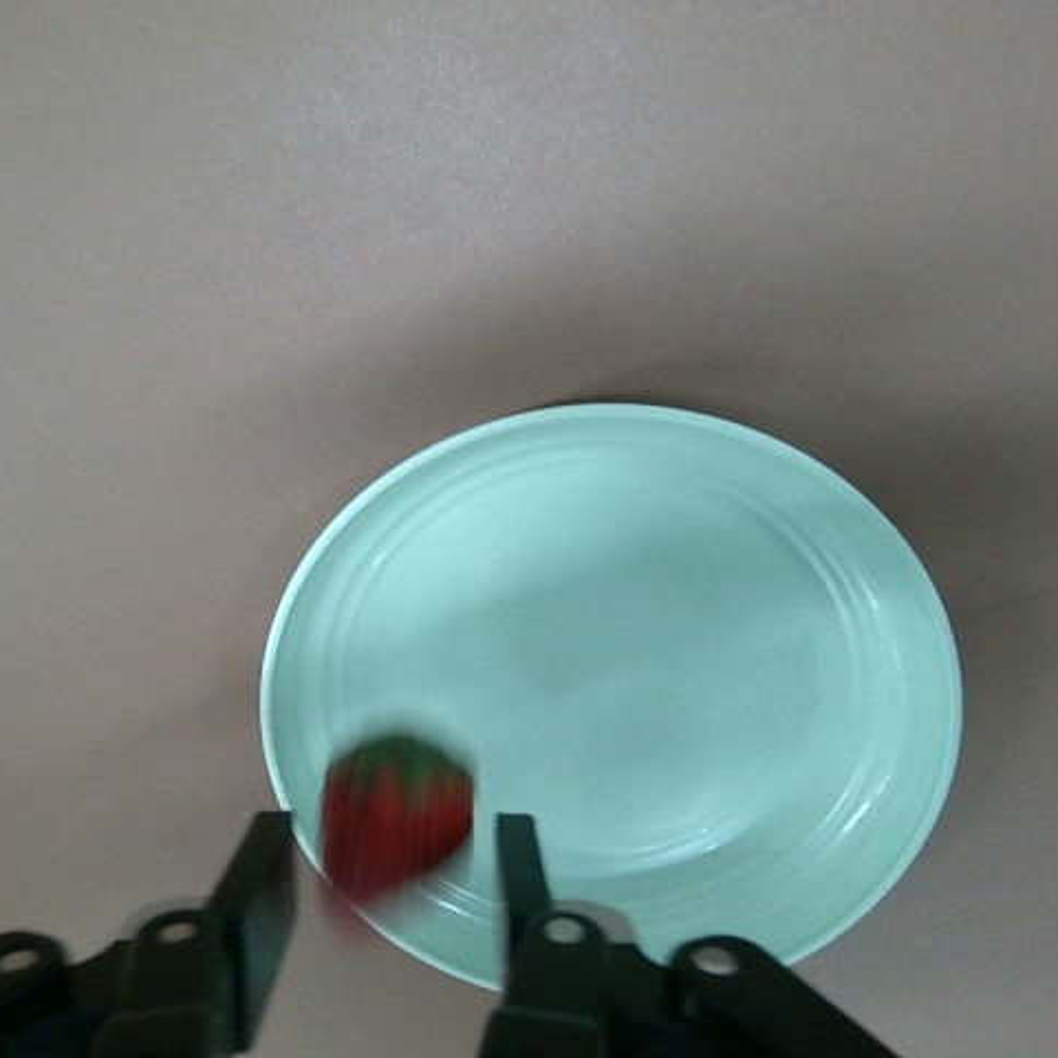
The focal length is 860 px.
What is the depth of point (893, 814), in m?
0.251
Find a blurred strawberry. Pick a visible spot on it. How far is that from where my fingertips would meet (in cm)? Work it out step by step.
Where the fingertips would meet: at (392, 861), depth ≈ 16.4 cm
Blurred strawberry: at (393, 814), depth ≈ 23.0 cm
Forward = object depth - fingertip depth = 23.0 - 16.4 = 6.6 cm
Right of the fingertips ≈ -0.4 cm
Down from the fingertips ≈ 1.2 cm
Straight-line distance = √(forward² + right² + down²) = √(6.6² + (-0.4)² + 1.2²) = 6.7 cm
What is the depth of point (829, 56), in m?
0.207
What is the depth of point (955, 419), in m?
0.232
